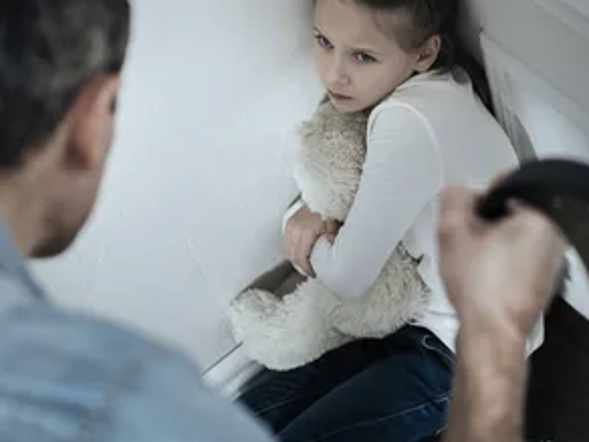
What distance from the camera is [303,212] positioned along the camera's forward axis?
5.29 feet

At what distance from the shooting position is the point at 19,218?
35.3 inches

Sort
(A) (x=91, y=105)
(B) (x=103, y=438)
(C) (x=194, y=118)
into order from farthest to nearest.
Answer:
1. (C) (x=194, y=118)
2. (A) (x=91, y=105)
3. (B) (x=103, y=438)

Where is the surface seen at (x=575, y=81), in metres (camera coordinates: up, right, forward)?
(0.12, 0.25, 1.40)

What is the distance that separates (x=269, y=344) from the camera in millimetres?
1638

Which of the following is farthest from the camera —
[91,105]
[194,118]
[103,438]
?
[194,118]

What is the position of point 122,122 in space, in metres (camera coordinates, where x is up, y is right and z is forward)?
(0.09, -0.15, 1.40)

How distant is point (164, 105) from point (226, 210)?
19 centimetres

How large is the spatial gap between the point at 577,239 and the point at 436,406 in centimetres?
56

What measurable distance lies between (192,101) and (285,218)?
0.23 meters

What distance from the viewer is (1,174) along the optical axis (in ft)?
2.86

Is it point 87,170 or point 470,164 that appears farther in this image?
point 470,164

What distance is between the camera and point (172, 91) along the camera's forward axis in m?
1.43

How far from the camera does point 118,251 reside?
1.50 m

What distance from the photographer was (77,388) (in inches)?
28.7

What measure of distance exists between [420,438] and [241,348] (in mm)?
243

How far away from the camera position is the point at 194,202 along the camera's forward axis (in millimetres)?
1543

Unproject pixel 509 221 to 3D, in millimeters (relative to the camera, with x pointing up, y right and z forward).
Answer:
(0, 135, 1001)

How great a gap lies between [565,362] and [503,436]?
704 mm

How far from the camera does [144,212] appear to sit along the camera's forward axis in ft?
4.91

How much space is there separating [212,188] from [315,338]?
20cm

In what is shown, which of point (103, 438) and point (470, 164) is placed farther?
point (470, 164)

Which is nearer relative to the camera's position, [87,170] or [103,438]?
[103,438]
